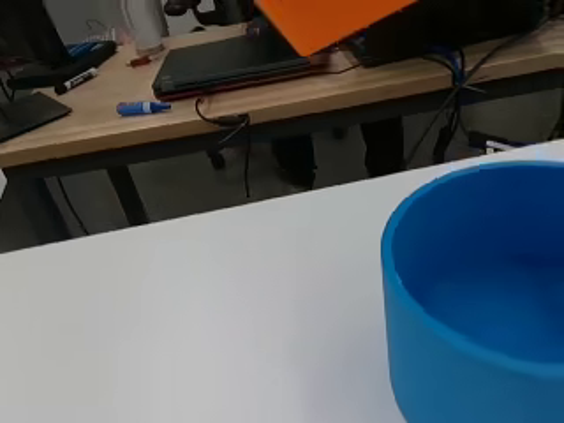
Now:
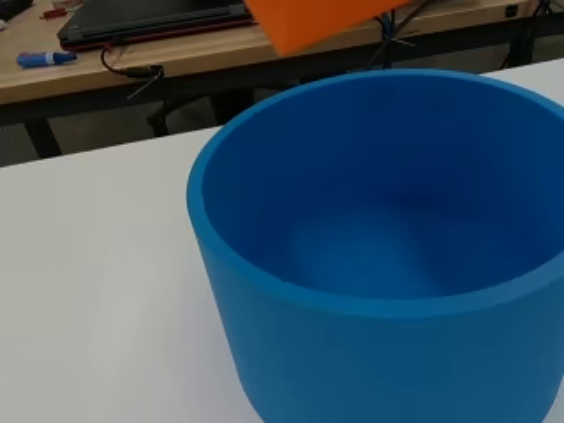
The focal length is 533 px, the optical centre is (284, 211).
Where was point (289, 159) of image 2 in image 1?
[434, 232]
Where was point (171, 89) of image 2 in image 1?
[255, 133]
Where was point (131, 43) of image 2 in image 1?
[216, 92]
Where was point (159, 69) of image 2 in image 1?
[245, 117]
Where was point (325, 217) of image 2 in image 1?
[456, 276]
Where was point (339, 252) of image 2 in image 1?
[469, 306]
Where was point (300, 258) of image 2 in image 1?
[437, 311]
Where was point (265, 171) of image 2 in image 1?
[416, 243]
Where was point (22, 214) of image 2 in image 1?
[185, 265]
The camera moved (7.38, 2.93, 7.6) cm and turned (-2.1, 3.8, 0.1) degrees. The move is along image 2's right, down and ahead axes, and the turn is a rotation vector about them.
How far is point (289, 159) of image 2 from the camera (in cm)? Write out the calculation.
Same point in image 1: (434, 232)
Lens distortion: small
With the camera's turn undone = (434, 232) rotated by (2.1, -3.8, -0.1) degrees = (396, 212)
Disparity in x = 396 - 289 = 107 px
Pixels from centre = 396 - 284 = 112 px
Depth = (focal length * move right - pixels from centre * move ahead) / disparity = (533 * 7.38 - 112 * 7.6) / 107 = (3933.54 - 851.2) / 107 = 3082.34 / 107 = 28.8 cm
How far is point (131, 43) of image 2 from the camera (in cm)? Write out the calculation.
Same point in image 1: (216, 92)
Lens distortion: small
With the camera's turn undone = (216, 92) rotated by (2.1, -3.8, -0.1) degrees = (179, 70)
Disparity in x = 179 - 131 = 48 px
Pixels from centre = 179 - 284 = -105 px
Depth = (focal length * move right - pixels from centre * move ahead) / disparity = (533 * 7.38 - (-105) * 7.6) / 48 = (3933.54 - (-798)) / 48 = 4731.54 / 48 = 98.6 cm
